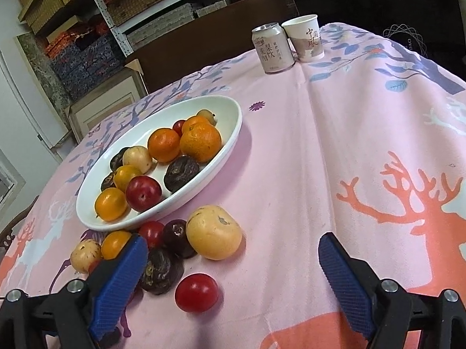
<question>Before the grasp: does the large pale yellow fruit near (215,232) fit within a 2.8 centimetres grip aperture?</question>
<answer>No</answer>
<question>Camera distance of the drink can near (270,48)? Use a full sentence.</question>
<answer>Relative to the camera, the drink can near (270,48) sits at a depth of 40.1 centimetres.</answer>
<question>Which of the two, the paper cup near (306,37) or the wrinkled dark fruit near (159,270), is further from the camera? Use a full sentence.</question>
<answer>Of the paper cup near (306,37) and the wrinkled dark fruit near (159,270), the more distant from the viewpoint is the paper cup.</answer>
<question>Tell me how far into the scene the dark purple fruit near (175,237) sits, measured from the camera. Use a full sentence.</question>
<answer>In this image, the depth of the dark purple fruit near (175,237) is roughly 18.8 centimetres.</answer>
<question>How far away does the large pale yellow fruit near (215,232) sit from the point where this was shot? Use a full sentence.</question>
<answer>The large pale yellow fruit near (215,232) lies at roughly 16.5 centimetres from the camera.</answer>
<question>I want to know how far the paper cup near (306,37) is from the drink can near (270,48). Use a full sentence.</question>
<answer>A string stretched from the paper cup near (306,37) to the drink can near (270,48) would measure 7.0 centimetres.</answer>
